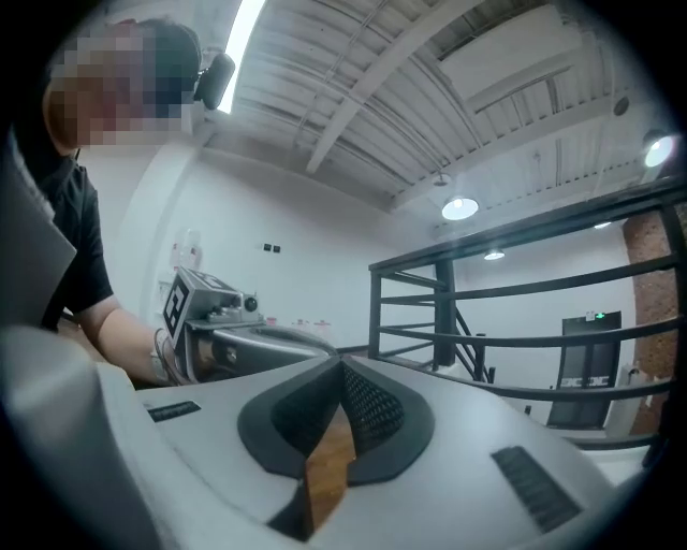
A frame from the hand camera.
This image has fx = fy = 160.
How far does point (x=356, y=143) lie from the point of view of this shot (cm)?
approximately 229.5 cm

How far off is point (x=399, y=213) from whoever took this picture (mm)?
approximately 3795 mm

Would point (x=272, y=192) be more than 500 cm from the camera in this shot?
no

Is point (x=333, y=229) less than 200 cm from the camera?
no

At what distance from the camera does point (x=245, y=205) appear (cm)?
approximately 208.3 cm

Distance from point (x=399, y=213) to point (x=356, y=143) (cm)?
approximately 202.9 cm

